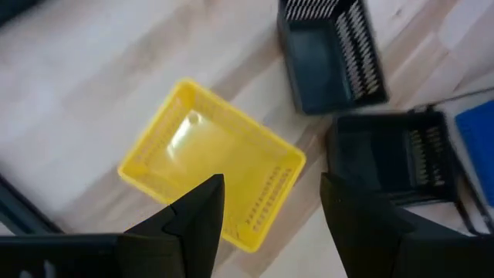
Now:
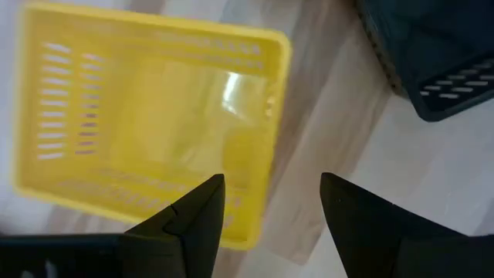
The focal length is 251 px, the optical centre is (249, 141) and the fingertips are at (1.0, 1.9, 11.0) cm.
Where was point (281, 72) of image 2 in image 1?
[296, 173]
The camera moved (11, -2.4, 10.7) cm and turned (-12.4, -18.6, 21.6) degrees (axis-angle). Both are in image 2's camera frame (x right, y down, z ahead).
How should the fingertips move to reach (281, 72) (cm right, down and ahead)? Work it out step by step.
Match in image 1: (296, 173)
Lens distortion: small
Corrected for the turn = (296, 173) rotated by (12.4, 18.6, -21.6) degrees = (387, 81)
Disparity in x = 387 - 281 = 106 px
Pixels from centre = 387 - 249 = 138 px
Depth = (focal length · move right - pixels from centre · move ahead) / disparity = (251 · 11 - 138 · 10.7) / 106 = (2761 - 1476.6) / 106 = 1284.4 / 106 = 12.1 cm
Right of the camera = (x - centre x) · depth / focal length = (281 - 249) · 12.1 / 251 = 1.5 cm
Down from the camera = (y - centre y) · depth / focal length = (72 - 141) · 12.1 / 251 = -3.3 cm
From the fingertips = (right, down, depth) - fingertips = (1.5, -3.3, 12.1) - (1.0, 1.9, 11.0) = (0.5, -5.2, 1.1) cm
Is that point where the fingertips would close? no
